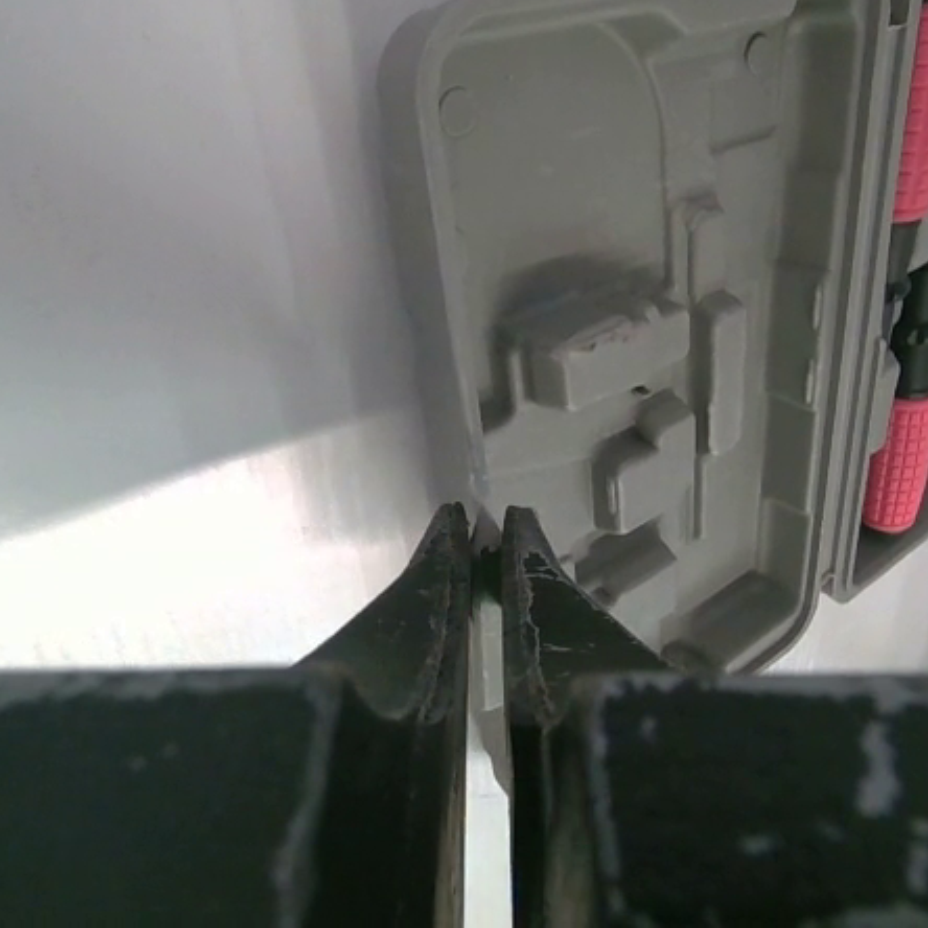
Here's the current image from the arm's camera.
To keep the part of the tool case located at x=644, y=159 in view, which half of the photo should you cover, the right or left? Left.
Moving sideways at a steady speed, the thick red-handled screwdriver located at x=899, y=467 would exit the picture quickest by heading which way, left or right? Right.
